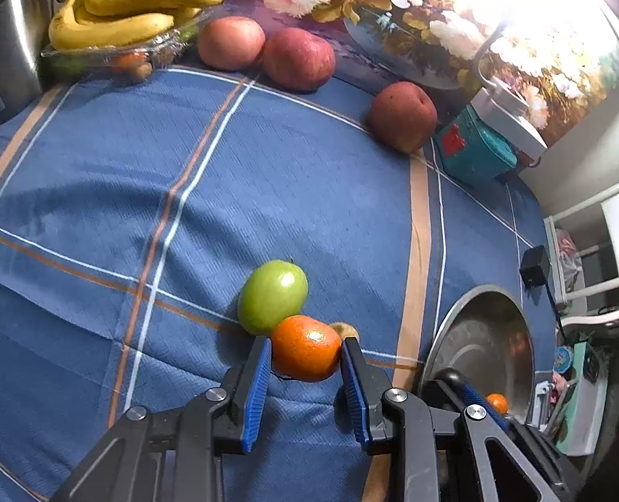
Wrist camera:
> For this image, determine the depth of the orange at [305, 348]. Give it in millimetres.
about 115 millimeters
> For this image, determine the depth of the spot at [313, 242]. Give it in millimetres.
about 207 millimeters
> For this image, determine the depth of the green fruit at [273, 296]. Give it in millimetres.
about 153 millimeters
